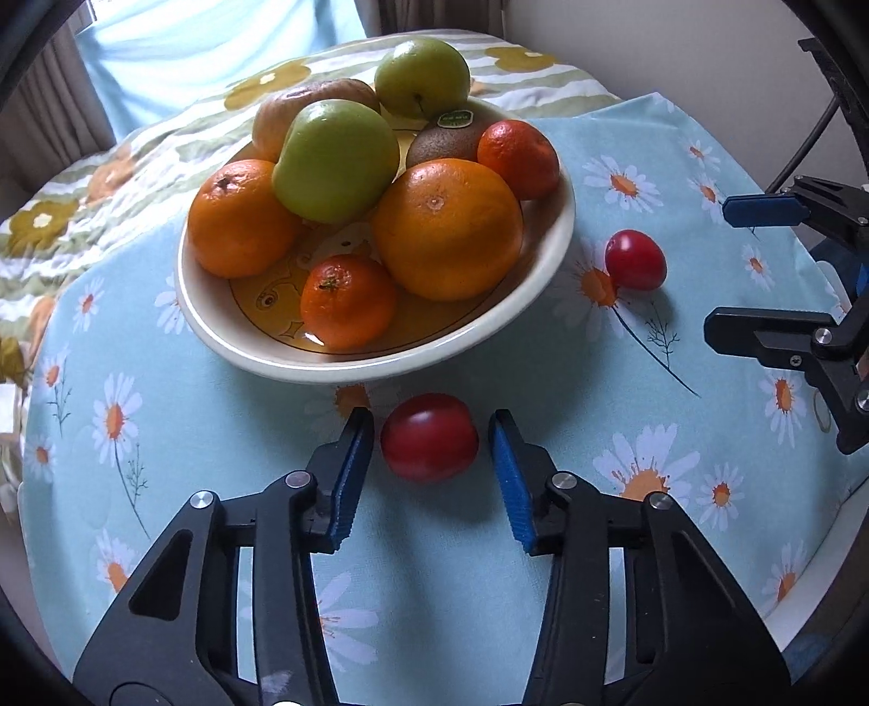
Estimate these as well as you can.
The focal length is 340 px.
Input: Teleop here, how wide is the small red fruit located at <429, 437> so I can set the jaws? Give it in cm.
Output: 3.2cm
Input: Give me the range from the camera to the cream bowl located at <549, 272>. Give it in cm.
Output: 11.3cm
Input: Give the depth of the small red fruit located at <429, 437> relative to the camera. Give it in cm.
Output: 10.0cm
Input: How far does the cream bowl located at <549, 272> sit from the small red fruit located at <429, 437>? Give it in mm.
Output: 70mm
